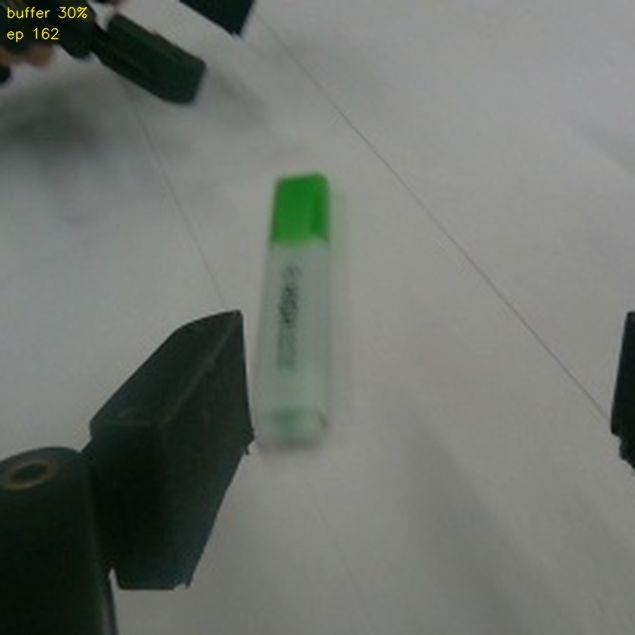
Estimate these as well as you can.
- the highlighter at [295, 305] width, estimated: 0.03 metres
